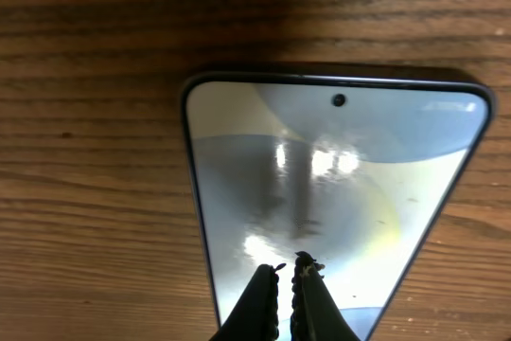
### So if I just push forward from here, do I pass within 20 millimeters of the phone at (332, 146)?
No

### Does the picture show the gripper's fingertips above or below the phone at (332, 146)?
Below

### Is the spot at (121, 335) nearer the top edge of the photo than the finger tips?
No

